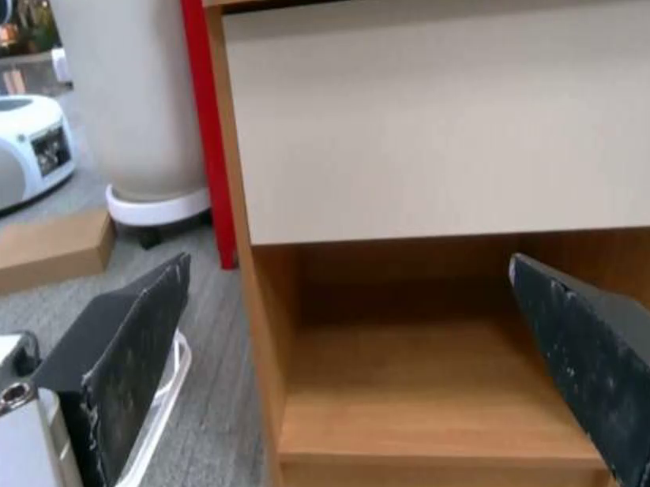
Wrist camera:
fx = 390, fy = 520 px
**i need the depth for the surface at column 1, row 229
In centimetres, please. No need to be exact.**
115 cm

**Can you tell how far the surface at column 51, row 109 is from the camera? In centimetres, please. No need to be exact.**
137 cm

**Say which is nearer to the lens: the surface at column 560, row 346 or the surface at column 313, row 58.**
the surface at column 560, row 346

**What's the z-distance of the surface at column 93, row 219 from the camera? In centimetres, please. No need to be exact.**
102 cm

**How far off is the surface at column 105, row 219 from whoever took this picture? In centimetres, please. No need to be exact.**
102 cm

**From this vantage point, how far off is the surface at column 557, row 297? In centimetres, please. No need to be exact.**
10 cm

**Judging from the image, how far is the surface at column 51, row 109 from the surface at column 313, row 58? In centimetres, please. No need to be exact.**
149 cm

